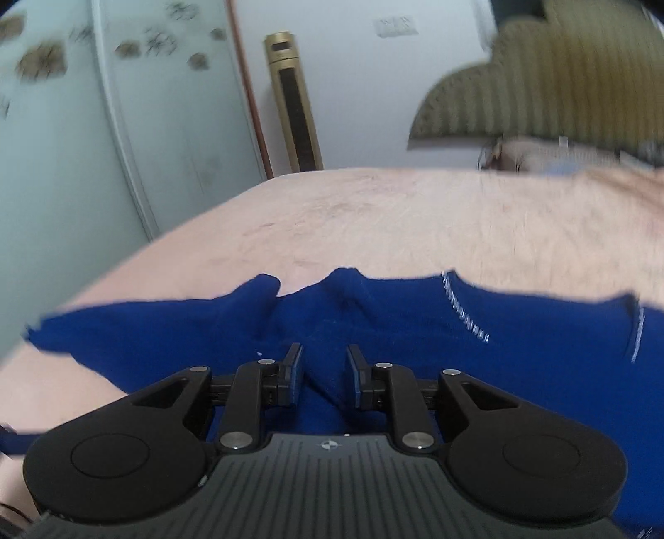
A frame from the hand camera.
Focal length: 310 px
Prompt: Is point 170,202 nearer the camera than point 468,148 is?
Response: yes

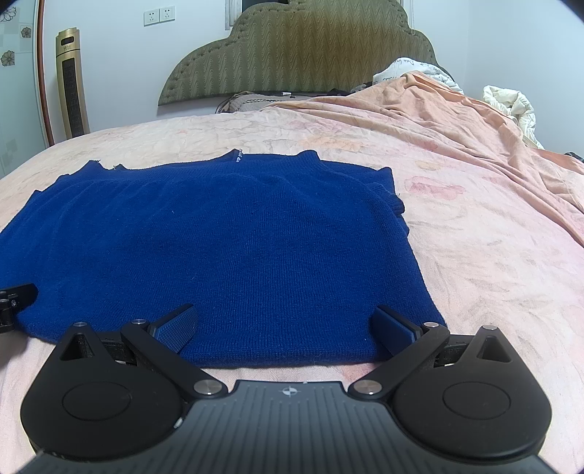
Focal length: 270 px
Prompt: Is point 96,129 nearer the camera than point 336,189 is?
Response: no

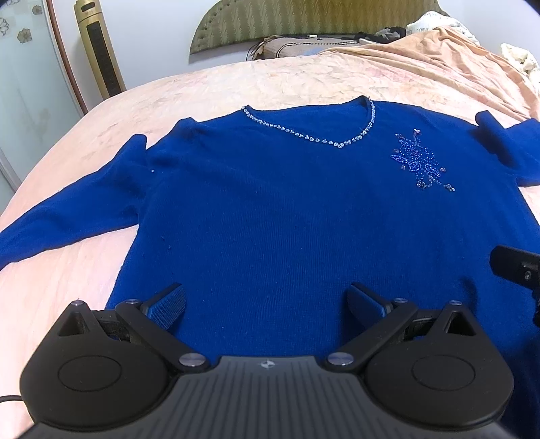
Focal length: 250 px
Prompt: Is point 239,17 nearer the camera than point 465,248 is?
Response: no

